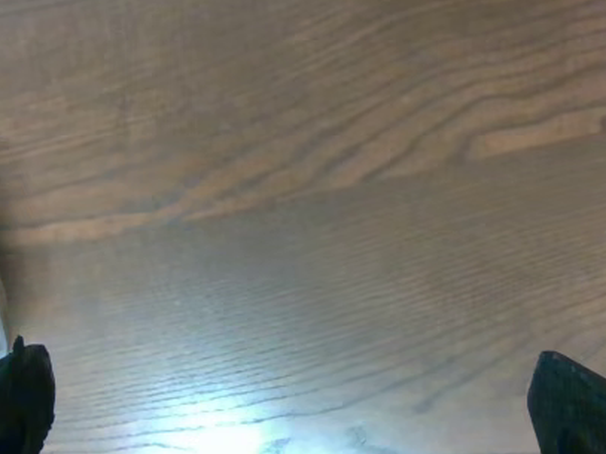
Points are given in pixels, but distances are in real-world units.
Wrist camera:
**Checking: how far is the spot at pixel x=575, y=148 from the spot at pixel x=386, y=332?**
19.6 centimeters.

**Could you check if the spot at pixel x=575, y=148 is closer to the camera than 30 centimeters?**
No.

**I need to know: is the spot at pixel x=442, y=314 over 80 centimeters from the camera?**
No.

**Is the spot at pixel x=157, y=148 in excess of 20 centimeters from the lens?**
Yes.

**What depth would a depth sensor at the camera report for the spot at pixel x=322, y=209?**
37.1 centimeters.

**Could you estimate how far the spot at pixel x=66, y=430 is from the camera?**
38.8 centimeters.

**What distance is the spot at pixel x=386, y=332 from the camera at?**
37.0 centimeters.

**Give an estimate of the distance between the spot at pixel x=157, y=148 and the spot at pixel x=322, y=209.**
14.0 centimeters.

